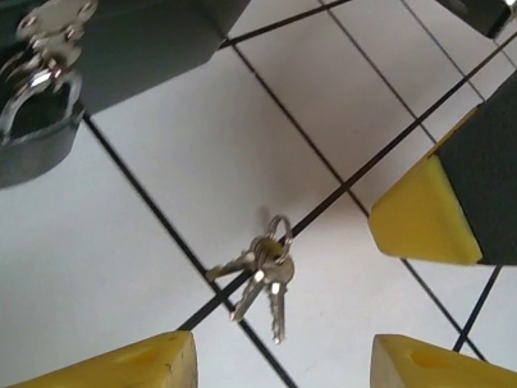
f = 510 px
In the camera view, is neither 'the gripper is left of the padlock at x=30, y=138' nor 'the padlock is right of the gripper' false?
A) yes
B) no
=> B)
To lose sight of the padlock as quickly as possible by panning, which way should the camera go, right or left?
A) left
B) right
=> B)
